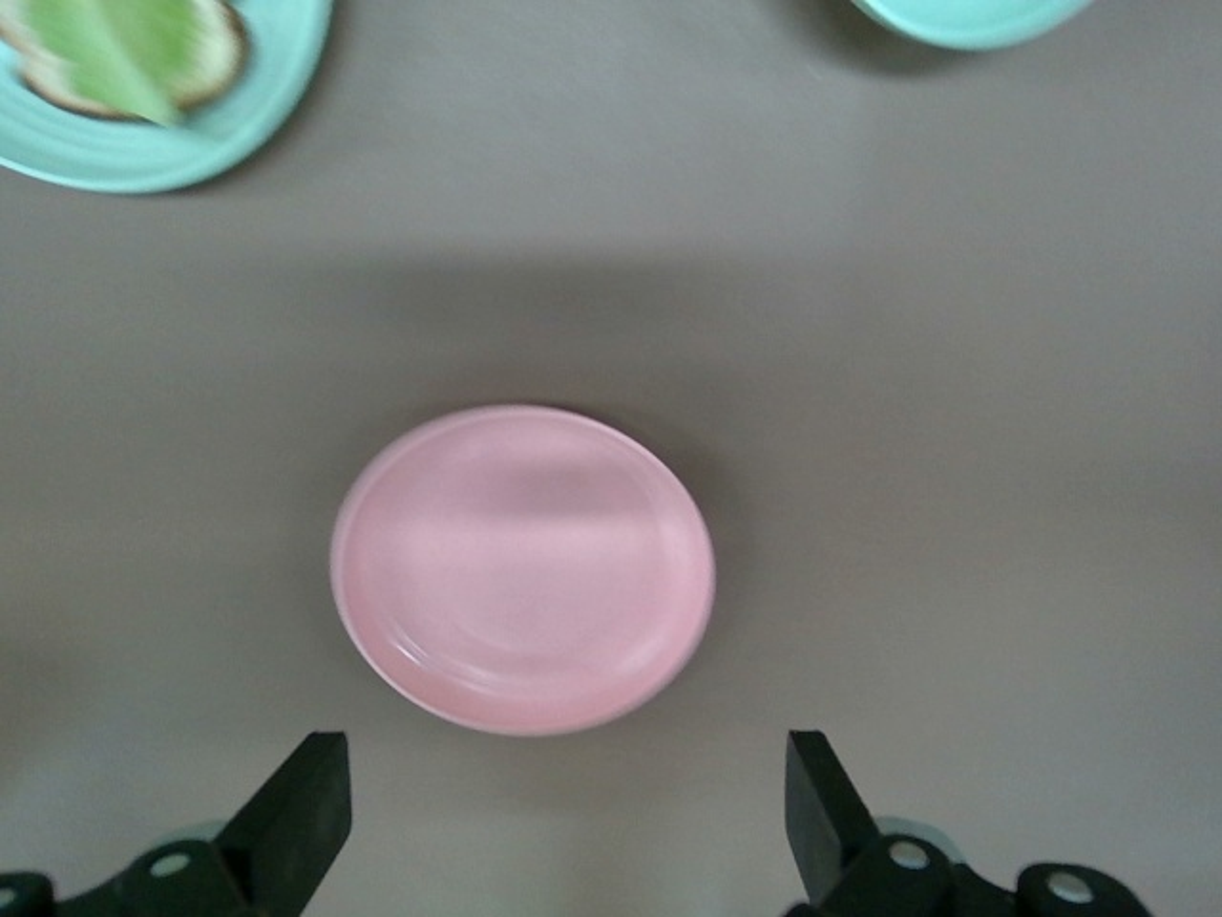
Edge to edge, the pink plate located at (524, 558) spans 19.7 centimeters.
